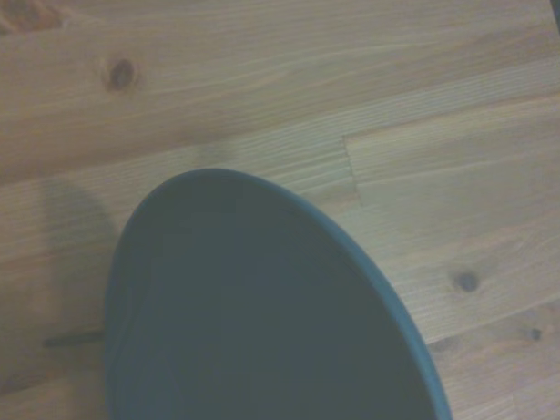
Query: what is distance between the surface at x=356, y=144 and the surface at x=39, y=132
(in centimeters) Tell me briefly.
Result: roughly 18.2 centimeters
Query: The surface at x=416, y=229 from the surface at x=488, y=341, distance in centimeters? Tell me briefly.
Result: Somewhere around 8.4 centimeters.
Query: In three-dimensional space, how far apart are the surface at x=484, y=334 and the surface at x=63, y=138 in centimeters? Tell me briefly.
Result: Around 27.7 centimeters.
